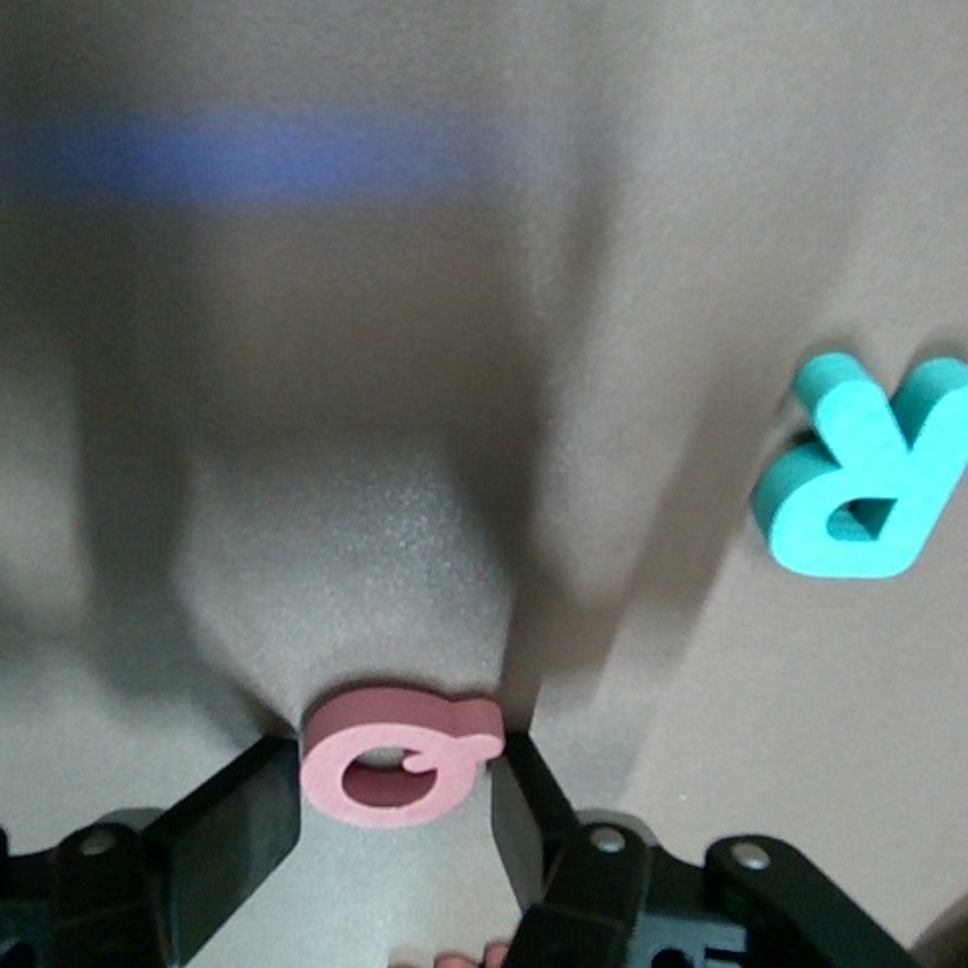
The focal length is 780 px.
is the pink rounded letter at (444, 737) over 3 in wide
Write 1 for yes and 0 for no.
0

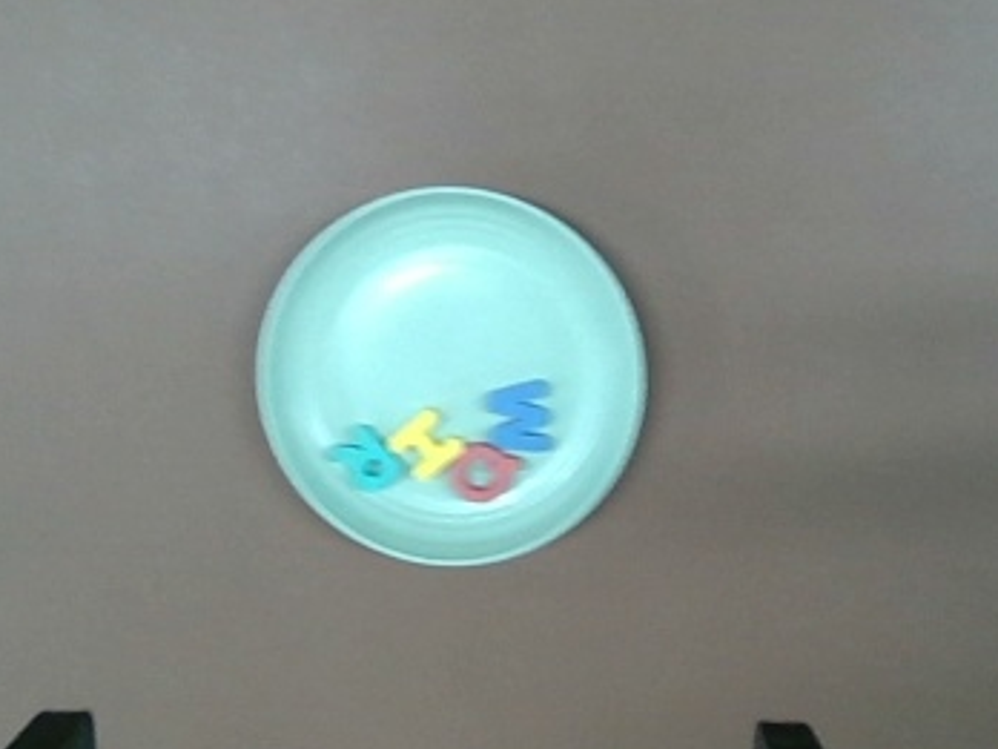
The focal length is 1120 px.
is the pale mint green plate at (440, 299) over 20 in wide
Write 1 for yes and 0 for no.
0

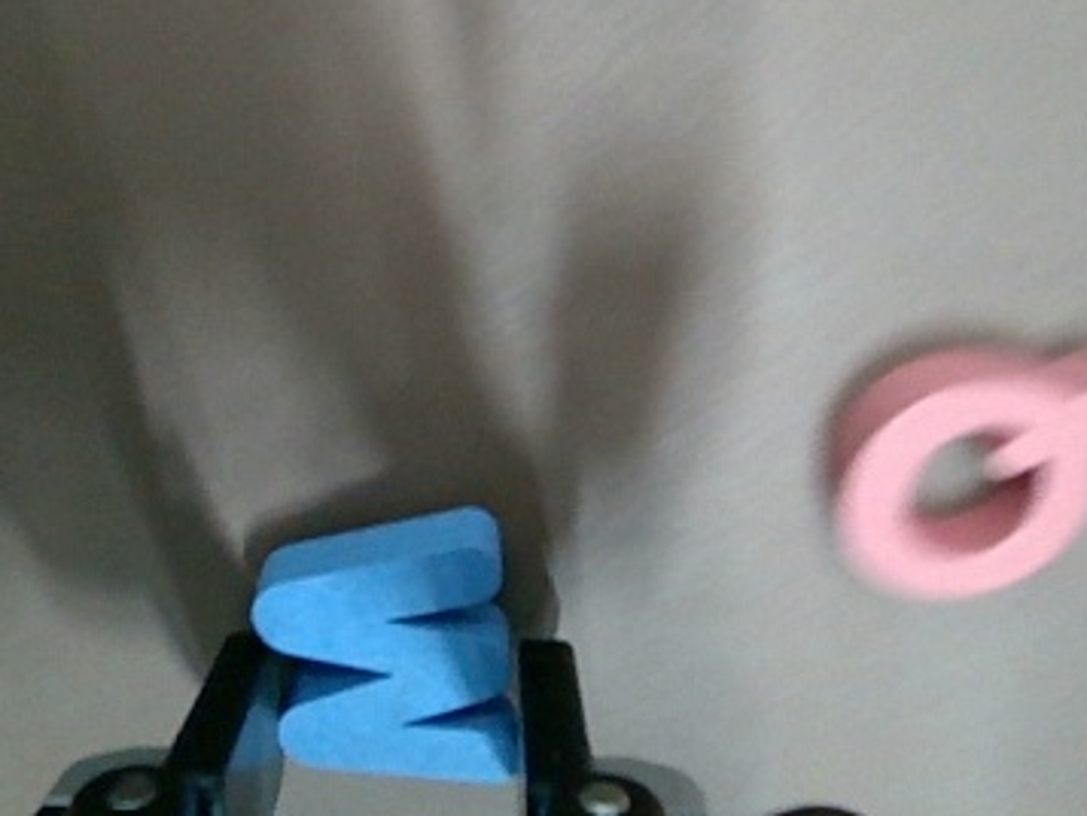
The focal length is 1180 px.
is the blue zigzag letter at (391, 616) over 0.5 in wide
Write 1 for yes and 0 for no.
1

